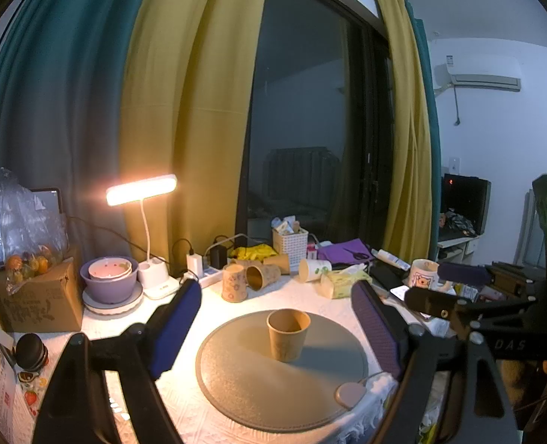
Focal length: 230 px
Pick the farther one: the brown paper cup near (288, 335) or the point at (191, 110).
the point at (191, 110)
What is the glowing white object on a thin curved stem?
A desk lamp
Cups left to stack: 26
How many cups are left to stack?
26 cups
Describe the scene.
A cluttered table stands in front of a tall dark window with yellow and teal curtains. A round mat lies on the table, surrounded by cups, a lit lamp, a cardboard box and other household items. Black robotic gripper parts frame the view, and an air conditioner hangs on the wall at the right.
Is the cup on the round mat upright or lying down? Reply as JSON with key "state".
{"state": "upright"}
